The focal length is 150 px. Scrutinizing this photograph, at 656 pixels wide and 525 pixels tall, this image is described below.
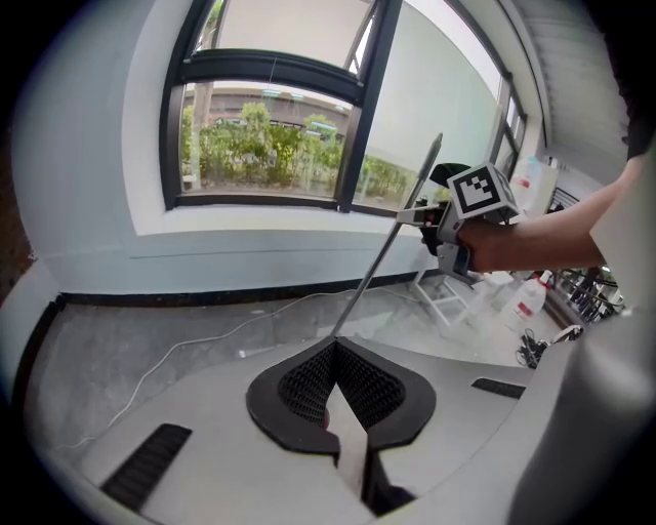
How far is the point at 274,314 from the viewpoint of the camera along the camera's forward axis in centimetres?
66.3

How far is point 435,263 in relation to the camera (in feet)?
3.582

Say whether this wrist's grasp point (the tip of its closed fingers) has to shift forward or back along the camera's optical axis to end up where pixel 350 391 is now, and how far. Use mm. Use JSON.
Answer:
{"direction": "back", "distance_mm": 25}

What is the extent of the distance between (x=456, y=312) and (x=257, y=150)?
62.26 inches

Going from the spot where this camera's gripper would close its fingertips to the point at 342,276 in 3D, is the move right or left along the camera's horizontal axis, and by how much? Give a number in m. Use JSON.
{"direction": "right", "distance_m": 0.049}

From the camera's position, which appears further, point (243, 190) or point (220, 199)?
point (243, 190)

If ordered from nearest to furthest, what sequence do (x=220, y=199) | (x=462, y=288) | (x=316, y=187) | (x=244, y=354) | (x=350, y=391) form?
(x=350, y=391) → (x=244, y=354) → (x=220, y=199) → (x=316, y=187) → (x=462, y=288)

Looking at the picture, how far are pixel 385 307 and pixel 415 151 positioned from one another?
1019 millimetres

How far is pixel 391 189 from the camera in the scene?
96.7cm

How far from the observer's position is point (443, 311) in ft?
2.931

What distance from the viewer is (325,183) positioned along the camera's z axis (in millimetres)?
848

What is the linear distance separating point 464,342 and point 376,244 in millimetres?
806

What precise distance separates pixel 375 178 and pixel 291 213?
584mm

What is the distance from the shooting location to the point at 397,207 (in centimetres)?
107.4

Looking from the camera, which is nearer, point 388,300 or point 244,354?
point 244,354

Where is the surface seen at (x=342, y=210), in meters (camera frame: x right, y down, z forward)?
(0.062, -0.290, 0.860)

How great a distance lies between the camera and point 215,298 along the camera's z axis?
59.3 centimetres

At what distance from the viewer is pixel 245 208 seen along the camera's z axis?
64.0cm

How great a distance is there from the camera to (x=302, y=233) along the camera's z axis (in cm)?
58.0

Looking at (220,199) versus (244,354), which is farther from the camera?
(220,199)

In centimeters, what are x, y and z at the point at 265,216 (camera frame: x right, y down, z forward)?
(-27.7, -18.6, 60.7)

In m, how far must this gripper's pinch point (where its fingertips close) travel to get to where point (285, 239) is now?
0.513

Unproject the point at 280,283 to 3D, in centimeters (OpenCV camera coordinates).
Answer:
(-23.6, 10.2, 68.2)

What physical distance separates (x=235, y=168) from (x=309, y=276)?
2.175 feet

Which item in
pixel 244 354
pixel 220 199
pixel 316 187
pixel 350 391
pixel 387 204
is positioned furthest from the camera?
pixel 387 204

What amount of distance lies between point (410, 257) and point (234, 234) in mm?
949

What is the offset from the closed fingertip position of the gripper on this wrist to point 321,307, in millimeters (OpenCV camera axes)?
(-61, 178, 647)
